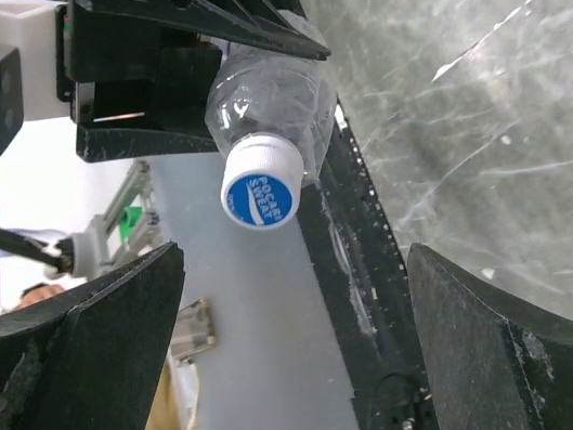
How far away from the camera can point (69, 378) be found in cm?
8.4

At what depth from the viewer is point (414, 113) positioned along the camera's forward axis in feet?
1.267

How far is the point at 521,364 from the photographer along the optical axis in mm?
65

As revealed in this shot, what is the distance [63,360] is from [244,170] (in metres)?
0.087

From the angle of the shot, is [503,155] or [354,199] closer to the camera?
[503,155]

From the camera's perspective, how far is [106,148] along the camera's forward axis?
0.236 meters

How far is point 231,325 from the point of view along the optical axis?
0.640 meters

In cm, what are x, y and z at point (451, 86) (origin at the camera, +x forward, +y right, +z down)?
(35.6, 14.2, -11.1)

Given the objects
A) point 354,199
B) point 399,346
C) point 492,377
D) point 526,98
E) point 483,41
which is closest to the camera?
point 492,377

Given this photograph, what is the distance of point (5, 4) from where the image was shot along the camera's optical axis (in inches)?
7.65

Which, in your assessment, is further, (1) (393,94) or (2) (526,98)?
(1) (393,94)

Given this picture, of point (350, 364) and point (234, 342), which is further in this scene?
point (234, 342)

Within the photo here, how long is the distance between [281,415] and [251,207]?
46.0 centimetres

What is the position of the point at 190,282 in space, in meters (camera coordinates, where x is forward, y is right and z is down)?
(0.747, -0.165, 0.115)

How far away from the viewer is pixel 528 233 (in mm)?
309

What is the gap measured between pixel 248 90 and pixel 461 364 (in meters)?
0.150

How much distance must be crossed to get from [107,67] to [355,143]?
0.275m

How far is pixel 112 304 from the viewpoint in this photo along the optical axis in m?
0.100

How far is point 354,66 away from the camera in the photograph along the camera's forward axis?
44.5 centimetres

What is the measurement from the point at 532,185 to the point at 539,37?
110mm

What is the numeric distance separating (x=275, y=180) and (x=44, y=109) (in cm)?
14.9

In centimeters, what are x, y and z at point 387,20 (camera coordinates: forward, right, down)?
(41.0, 10.0, -19.4)

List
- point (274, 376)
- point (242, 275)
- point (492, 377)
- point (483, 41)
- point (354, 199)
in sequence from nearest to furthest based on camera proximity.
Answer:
point (492, 377)
point (483, 41)
point (354, 199)
point (274, 376)
point (242, 275)
